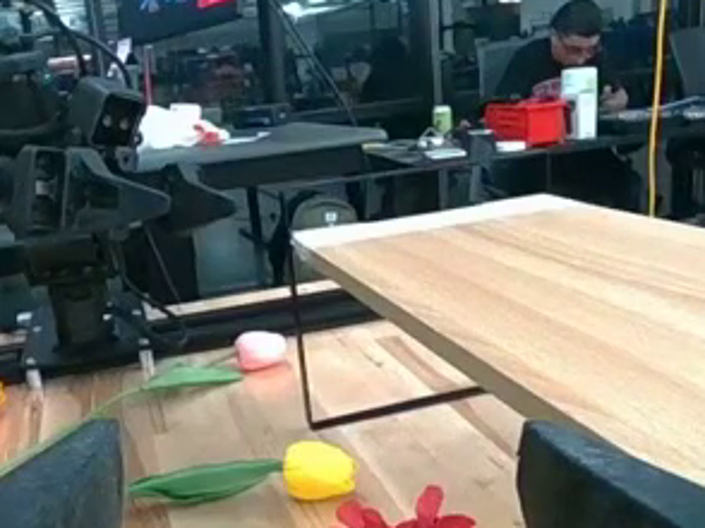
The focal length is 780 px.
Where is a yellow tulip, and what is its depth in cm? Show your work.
Pixel: (317, 466)
Endpoints: (284, 471), (353, 471)
Size in pixels = 353 − 284 = 69 px
Physical size ≈ 4.3 cm
Distance from the camera = focal length × physical size ÷ size in pixels = 780 × 4.3 ÷ 69 = 48.6 cm
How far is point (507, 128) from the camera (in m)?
2.692
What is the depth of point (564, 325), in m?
0.307
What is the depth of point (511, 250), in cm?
43.1
